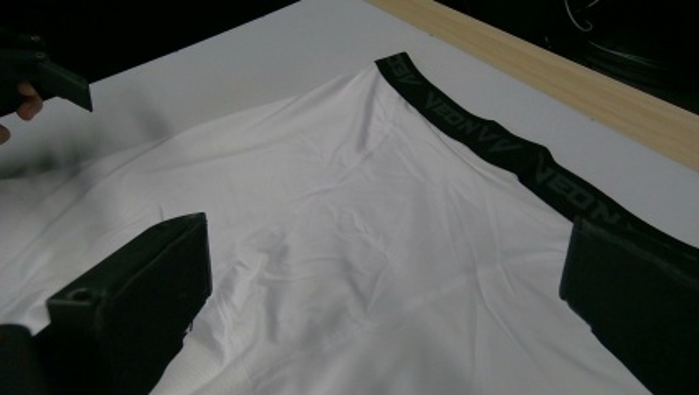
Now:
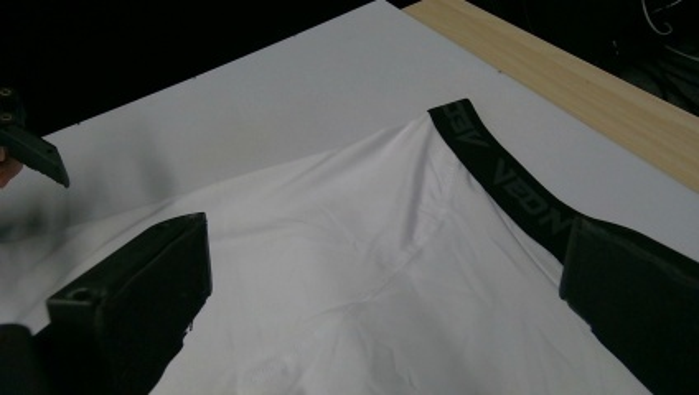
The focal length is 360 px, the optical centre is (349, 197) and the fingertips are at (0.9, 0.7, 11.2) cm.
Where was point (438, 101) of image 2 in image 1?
[382, 54]
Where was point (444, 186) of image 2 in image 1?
[388, 112]
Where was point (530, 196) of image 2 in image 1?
[451, 114]
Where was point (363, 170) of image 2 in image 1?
[325, 106]
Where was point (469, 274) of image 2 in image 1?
[407, 164]
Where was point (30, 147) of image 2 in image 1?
[65, 76]
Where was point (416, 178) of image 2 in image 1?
[366, 109]
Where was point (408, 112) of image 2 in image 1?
[359, 65]
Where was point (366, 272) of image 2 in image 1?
[331, 169]
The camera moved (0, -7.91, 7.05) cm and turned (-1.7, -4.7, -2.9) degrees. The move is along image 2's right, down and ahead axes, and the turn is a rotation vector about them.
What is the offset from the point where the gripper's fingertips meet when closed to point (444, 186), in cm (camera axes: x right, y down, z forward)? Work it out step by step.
Same point in image 1: (388, 112)
Lens distortion: small
With the camera's turn undone = (388, 112) rotated by (1.7, 4.7, 2.9) degrees = (423, 102)
Disparity in y = 102 - 186 = -84 px
Pixels from centre = 102 - 197 = -95 px
Depth = (focal length * move down - pixels from centre * move ahead) / disparity = (360 * (-7.91) - (-95) * 7.05) / (-84) = (-2847.6 - (-669.75)) / (-84) = -2177.85 / (-84) = 25.9 cm
Right of the camera = (x - centre x) * depth / focal length = (444 - 349) * 25.9 / 360 = 6.8 cm
Down from the camera = (y - centre y) * depth / focal length = (186 - 197) * 25.9 / 360 = -0.8 cm
From the fingertips = (right, down, depth) - fingertips = (6.8, -0.8, 25.9) - (0.9, 0.7, 11.2) = (5.9, -1.5, 14.7) cm
Between the fingers? no
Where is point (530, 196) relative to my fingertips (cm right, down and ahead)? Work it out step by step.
Same point in image 1: (451, 114)
Lens distortion: small
With the camera's turn undone = (451, 114) rotated by (1.7, 4.7, 2.9) degrees = (489, 106)
Disparity in y = 106 - 196 = -90 px
Pixels from centre = 106 - 197 = -91 px
Depth = (focal length * move down - pixels from centre * move ahead) / disparity = (360 * (-7.91) - (-91) * 7.05) / (-90) = (-2847.6 - (-641.55)) / (-90) = -2206.05 / (-90) = 24.5 cm
Right of the camera = (x - centre x) * depth / focal length = (530 - 349) * 24.5 / 360 = 12.3 cm
Down from the camera = (y - centre y) * depth / focal length = (196 - 197) * 24.5 / 360 = -0.1 cm
From the fingertips = (right, down, depth) - fingertips = (12.3, -0.1, 24.5) - (0.9, 0.7, 11.2) = (11.4, -0.8, 13.3) cm
Between the fingers? no
